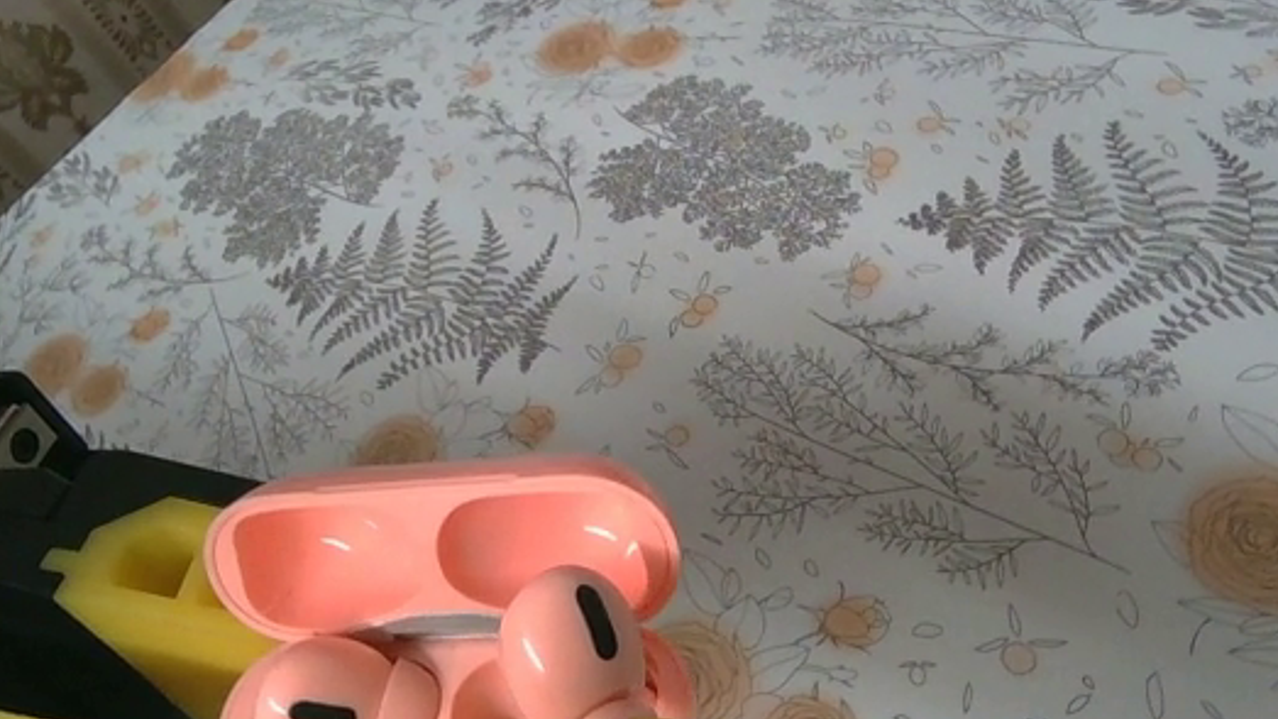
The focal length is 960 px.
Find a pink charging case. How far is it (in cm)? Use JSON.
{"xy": [350, 551], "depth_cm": 11.7}
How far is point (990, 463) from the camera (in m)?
0.305
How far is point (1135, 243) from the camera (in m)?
0.333
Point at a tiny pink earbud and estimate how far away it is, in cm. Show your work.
Pixel: (335, 703)
Opposite edges: (257, 704), (438, 704)
Size in pixels = 438 - 257 = 181 px
True size ≈ 2.1 cm
Distance = focal length * true size / size in pixels = 960 * 2.1 / 181 = 11.1 cm
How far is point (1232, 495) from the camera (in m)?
0.279
